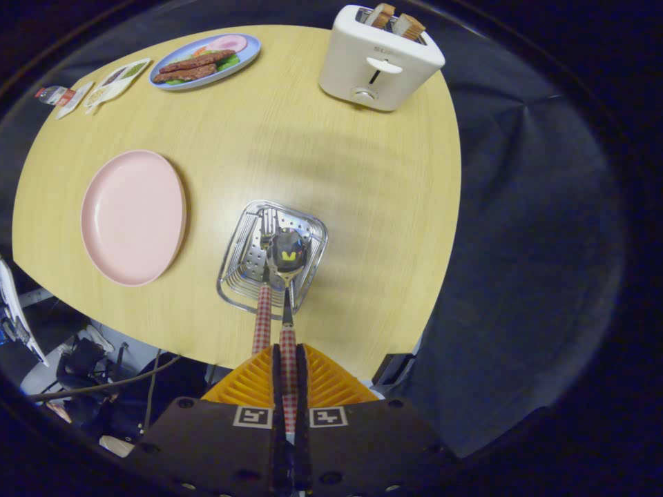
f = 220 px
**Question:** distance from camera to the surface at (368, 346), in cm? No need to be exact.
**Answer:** The camera is 30 centimeters from the surface at (368, 346).

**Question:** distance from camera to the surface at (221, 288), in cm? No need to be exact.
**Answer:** The camera is 26 centimeters from the surface at (221, 288).

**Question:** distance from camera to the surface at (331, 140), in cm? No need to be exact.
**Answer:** The camera is 27 centimeters from the surface at (331, 140).

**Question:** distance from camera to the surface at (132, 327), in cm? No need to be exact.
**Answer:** The camera is 23 centimeters from the surface at (132, 327).

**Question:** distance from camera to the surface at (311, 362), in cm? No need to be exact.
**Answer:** The camera is 11 centimeters from the surface at (311, 362).

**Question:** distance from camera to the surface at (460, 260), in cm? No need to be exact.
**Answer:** The camera is 81 centimeters from the surface at (460, 260).

